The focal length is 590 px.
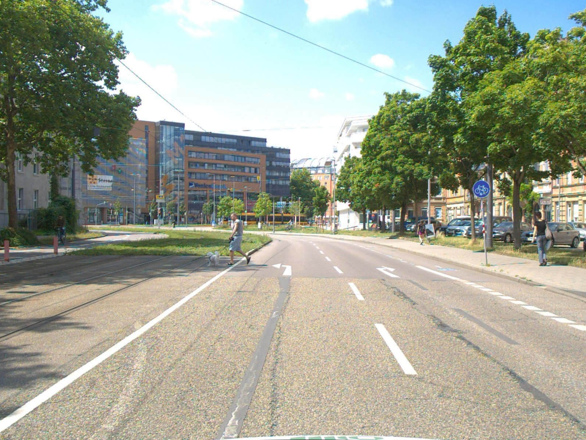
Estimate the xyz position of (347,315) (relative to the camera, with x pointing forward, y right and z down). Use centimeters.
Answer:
(986, 91, 152)

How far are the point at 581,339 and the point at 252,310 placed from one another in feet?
16.9

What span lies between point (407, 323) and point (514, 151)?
19521mm

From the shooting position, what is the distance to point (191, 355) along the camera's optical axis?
22.9ft

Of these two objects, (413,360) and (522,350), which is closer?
(413,360)

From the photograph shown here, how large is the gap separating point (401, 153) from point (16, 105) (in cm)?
2845

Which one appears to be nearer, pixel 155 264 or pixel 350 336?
pixel 350 336

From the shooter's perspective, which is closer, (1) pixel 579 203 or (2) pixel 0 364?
(2) pixel 0 364

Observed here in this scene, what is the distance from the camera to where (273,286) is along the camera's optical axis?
13689 mm

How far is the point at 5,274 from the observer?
16.3 m

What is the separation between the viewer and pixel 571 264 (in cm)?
1984

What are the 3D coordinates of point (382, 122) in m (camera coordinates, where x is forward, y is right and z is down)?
(52.01, 7.91, -8.21)

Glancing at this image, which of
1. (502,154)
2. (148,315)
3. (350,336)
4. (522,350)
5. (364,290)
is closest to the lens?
(522,350)

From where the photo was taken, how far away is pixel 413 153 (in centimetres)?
4896

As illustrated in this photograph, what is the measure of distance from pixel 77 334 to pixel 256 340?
96.3 inches

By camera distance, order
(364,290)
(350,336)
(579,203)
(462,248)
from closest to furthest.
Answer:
(350,336)
(364,290)
(462,248)
(579,203)

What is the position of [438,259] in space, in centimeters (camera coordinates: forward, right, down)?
(2633, 650, 168)

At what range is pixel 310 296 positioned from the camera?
475 inches

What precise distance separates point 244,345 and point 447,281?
31.4ft

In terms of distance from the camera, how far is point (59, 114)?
31495 millimetres

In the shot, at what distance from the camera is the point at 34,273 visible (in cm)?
1670

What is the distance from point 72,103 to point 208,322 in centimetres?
2694

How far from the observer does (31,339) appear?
777 cm
